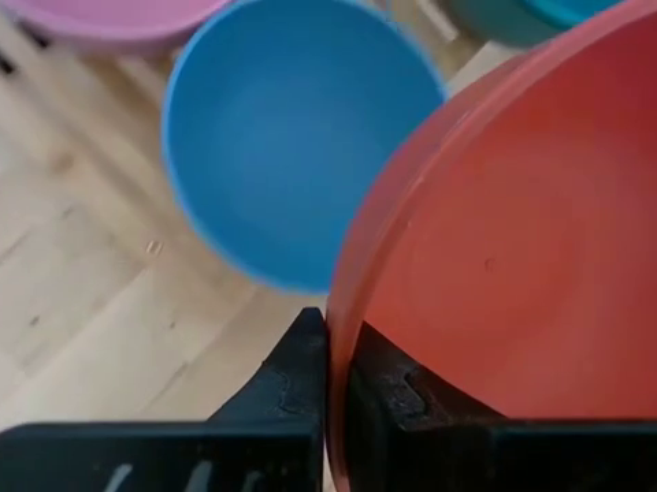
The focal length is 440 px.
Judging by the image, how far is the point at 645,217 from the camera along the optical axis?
0.438 feet

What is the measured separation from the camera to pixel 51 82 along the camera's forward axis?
0.772 feet

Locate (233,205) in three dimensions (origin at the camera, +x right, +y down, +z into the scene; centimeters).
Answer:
(-4.7, -2.0, 21.7)

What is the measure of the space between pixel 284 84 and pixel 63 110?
0.127m

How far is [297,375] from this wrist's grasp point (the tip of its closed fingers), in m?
0.043

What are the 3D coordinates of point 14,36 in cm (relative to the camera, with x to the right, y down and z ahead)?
(-17.3, -11.6, 23.0)

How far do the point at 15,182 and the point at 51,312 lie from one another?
120 mm

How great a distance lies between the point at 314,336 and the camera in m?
0.083

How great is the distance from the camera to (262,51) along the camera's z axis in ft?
0.670

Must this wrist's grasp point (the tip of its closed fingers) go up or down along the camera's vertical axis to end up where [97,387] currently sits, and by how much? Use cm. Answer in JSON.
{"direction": "down", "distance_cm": 10.8}

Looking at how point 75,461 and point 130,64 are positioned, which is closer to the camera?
point 75,461

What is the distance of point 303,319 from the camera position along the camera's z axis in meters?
0.092

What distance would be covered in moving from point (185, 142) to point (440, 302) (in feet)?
0.427

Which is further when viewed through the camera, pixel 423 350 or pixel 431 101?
pixel 431 101

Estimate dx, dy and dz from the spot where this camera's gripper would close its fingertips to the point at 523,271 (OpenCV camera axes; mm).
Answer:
(56, -13, 24)

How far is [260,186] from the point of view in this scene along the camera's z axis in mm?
227

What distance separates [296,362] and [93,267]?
0.376m

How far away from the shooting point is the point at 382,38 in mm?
216

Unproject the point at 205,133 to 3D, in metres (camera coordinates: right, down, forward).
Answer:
(-0.058, -0.053, 0.204)

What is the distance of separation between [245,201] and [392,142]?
86 millimetres

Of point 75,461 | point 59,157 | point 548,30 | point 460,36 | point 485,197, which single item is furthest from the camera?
point 460,36

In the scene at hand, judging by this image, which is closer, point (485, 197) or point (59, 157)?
point (485, 197)

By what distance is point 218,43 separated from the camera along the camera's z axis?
18.5 cm

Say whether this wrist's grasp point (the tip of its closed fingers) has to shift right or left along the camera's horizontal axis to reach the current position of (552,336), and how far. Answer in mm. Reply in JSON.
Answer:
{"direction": "right", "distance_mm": 69}

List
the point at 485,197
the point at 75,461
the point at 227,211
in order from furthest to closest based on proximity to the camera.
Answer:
1. the point at 227,211
2. the point at 485,197
3. the point at 75,461

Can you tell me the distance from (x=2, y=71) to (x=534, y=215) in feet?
0.888

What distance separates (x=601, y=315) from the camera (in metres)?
0.142
